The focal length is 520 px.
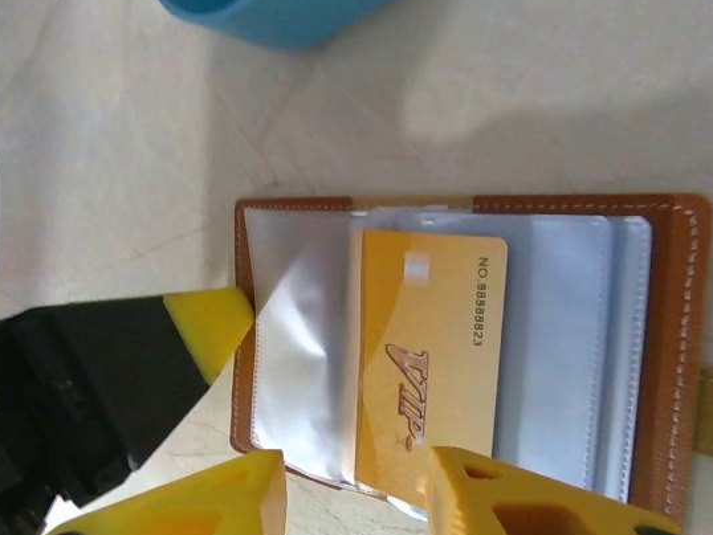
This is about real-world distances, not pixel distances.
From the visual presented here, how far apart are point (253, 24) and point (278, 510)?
136 millimetres

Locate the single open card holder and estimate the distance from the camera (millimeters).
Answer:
(668, 359), 126 millimeters

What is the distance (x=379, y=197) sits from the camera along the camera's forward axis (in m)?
0.175

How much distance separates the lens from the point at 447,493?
72 millimetres

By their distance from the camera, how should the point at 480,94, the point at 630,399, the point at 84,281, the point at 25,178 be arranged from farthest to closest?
1. the point at 25,178
2. the point at 84,281
3. the point at 480,94
4. the point at 630,399

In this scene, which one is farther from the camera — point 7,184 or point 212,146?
point 7,184

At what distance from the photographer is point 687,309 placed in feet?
0.409

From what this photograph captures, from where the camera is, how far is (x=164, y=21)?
0.765ft

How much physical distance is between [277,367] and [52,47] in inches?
9.18

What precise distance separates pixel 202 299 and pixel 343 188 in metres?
0.065

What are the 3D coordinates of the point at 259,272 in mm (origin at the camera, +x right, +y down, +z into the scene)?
(-39, 2, 208)

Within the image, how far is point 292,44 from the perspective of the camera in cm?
17.7

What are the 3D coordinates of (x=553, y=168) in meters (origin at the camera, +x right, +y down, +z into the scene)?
(0.054, -0.027, 0.144)

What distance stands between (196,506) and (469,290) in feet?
0.331

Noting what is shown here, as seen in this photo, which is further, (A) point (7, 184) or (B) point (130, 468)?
(A) point (7, 184)

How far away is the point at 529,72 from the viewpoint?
0.146 m

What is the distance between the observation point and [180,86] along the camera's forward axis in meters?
0.229

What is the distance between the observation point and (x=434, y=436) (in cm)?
15.8
